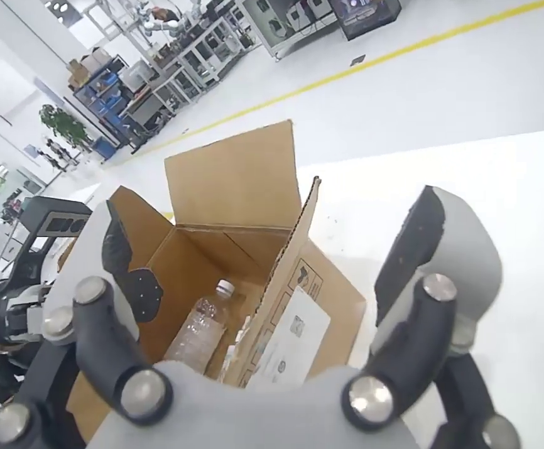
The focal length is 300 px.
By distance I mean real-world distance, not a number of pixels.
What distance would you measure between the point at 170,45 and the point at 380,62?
4.250 metres

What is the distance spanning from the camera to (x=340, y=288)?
363 millimetres

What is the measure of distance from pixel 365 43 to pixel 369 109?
1.041 meters

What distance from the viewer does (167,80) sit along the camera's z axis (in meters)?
4.804

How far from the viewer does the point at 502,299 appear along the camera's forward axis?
322 mm

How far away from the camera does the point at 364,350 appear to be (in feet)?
1.248

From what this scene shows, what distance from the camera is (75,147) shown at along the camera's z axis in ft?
20.141

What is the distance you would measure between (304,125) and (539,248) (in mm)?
2010

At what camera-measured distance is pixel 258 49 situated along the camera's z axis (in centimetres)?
460.4

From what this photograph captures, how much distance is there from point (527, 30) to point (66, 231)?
6.878 ft

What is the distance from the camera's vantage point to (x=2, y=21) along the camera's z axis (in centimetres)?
448.2

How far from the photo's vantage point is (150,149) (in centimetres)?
467.3

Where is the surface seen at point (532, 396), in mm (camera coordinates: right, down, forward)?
(228, 152, 265)

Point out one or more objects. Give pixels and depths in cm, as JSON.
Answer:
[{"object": "bottle", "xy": [198, 329], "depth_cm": 50.6}, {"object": "box", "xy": [232, 185], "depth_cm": 38.9}]

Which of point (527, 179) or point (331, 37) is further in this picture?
point (331, 37)

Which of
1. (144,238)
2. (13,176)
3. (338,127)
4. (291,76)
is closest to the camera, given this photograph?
(144,238)

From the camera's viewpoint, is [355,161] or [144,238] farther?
[355,161]

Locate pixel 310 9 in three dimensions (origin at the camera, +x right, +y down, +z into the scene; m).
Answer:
(0.411, -2.299, 2.956)
